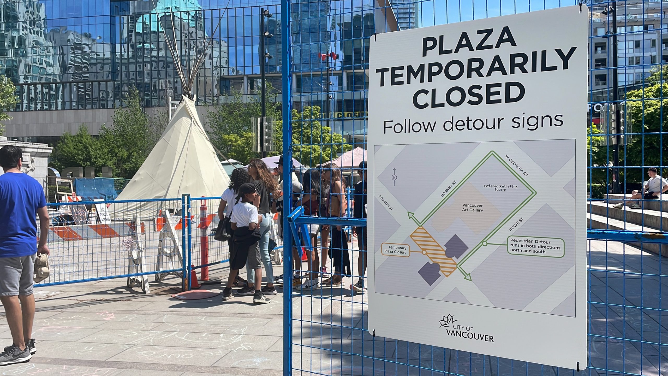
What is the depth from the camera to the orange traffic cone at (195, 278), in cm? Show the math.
Edge pixels: (194, 269), (194, 289)
True size across the view: about 28.7 cm
Size in pixels = 289 - 269 = 20 px
Focal length: about 550 px
Depth = focal length * true size / size in pixels = 550 * 28.7 / 20 = 789.2 cm
